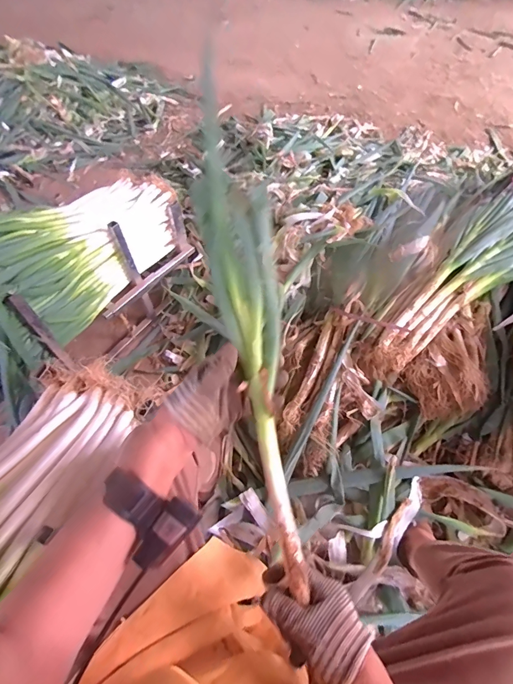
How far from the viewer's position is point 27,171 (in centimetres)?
180.1

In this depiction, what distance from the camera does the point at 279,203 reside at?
127.3 cm

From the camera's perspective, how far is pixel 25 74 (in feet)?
5.925

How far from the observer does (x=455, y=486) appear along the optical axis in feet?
2.681

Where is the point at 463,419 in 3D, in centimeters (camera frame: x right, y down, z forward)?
(49.3, 18.4, 86.9)

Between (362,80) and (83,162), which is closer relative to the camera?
(83,162)

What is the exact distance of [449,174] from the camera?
57.45 inches

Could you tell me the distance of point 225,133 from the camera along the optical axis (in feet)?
6.102

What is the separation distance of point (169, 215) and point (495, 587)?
112.9 cm

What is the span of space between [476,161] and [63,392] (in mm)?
1812

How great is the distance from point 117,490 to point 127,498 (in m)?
0.013

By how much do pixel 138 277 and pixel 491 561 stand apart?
1061 mm

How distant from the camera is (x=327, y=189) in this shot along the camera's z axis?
1270 mm

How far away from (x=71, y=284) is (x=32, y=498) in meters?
0.543

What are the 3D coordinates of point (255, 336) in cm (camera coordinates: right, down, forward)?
(-0.1, -0.6, 42.6)

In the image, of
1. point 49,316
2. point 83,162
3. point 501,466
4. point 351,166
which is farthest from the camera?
point 83,162

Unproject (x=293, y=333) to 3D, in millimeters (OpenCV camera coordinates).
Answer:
(103, -22, 1010)

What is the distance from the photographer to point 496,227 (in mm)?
917

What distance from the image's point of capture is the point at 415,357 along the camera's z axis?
34.94 inches

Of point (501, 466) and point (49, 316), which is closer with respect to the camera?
point (501, 466)

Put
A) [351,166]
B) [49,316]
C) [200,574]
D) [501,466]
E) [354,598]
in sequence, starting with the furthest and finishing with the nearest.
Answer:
[351,166], [49,316], [501,466], [354,598], [200,574]

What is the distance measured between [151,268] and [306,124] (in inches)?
48.55
